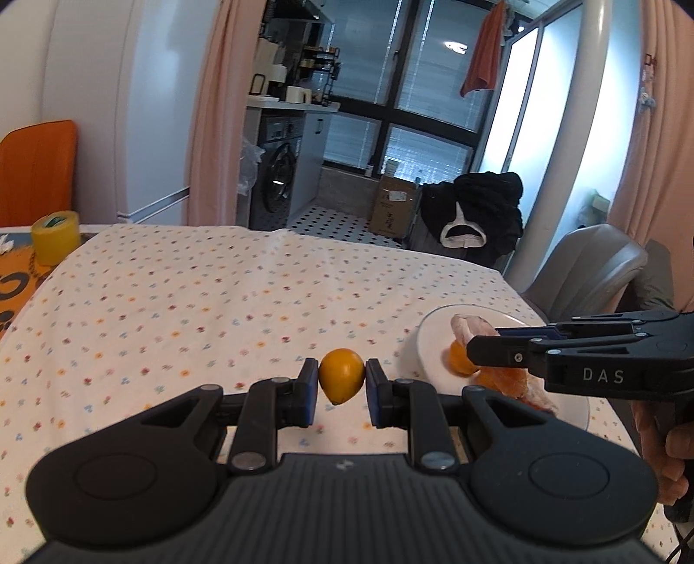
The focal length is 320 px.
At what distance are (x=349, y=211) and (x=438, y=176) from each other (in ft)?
2.820

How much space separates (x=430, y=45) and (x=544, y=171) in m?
1.819

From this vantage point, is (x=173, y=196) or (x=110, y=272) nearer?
(x=110, y=272)

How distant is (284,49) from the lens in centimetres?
209.0

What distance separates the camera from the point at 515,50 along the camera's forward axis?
1.640m

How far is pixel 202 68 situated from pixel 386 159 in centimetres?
204.7

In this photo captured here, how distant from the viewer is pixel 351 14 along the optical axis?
6.810 feet

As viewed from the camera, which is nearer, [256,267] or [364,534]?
[364,534]

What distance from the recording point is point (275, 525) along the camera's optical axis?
0.137 ft

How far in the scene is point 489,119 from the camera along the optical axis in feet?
7.047

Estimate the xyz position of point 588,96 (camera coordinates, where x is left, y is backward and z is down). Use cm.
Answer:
(-95.1, -80.6, -75.1)

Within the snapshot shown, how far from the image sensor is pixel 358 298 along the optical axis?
15.40 inches

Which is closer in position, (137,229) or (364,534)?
(364,534)

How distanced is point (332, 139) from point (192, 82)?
1.990 metres

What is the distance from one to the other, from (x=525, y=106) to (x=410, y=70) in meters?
1.161

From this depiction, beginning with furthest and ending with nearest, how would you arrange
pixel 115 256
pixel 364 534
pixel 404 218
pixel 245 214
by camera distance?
pixel 404 218, pixel 245 214, pixel 115 256, pixel 364 534

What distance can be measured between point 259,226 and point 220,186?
2.181ft

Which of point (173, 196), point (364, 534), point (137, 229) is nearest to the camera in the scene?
point (364, 534)

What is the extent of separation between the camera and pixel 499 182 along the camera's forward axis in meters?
1.153

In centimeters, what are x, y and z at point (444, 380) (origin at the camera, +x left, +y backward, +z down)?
(-9.4, -28.5, 8.4)

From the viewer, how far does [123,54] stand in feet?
1.711

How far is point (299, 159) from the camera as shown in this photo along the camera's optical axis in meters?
2.044

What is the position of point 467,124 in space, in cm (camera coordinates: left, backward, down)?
(-103.4, -230.7, -138.8)
